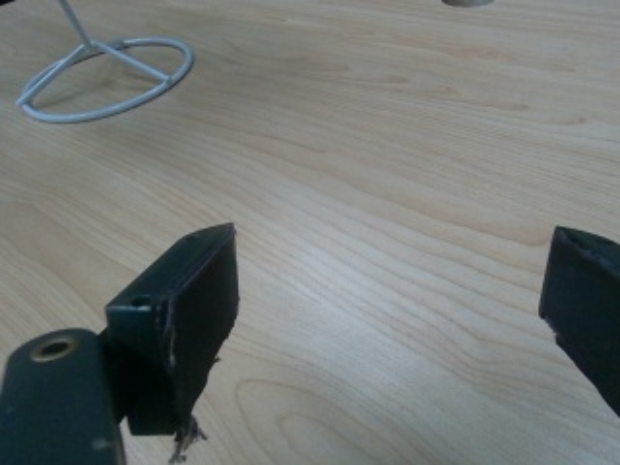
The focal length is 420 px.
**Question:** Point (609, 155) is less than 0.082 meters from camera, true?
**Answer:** No.

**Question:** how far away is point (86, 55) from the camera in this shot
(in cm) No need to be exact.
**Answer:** Somewhere near 40 centimeters.

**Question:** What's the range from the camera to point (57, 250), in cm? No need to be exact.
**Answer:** It's about 23 centimeters away.

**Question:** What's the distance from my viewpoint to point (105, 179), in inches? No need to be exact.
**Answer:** Somewhere near 10 inches.

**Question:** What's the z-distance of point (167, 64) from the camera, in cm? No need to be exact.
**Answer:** 37 centimeters or so.

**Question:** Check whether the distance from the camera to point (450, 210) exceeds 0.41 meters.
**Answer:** No.

